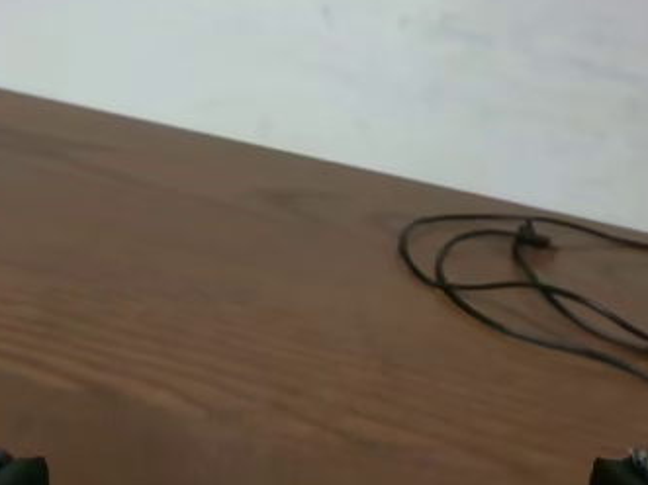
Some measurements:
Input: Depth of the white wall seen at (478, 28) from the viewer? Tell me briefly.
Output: I'd say 55.6 cm.
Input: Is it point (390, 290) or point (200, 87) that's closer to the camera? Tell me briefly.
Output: Point (390, 290) is closest.
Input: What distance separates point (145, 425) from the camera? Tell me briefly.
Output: Maybe 30.5 cm.
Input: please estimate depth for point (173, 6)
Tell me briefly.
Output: Estimated at 56.3 cm.
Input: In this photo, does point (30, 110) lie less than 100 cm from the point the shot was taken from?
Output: yes
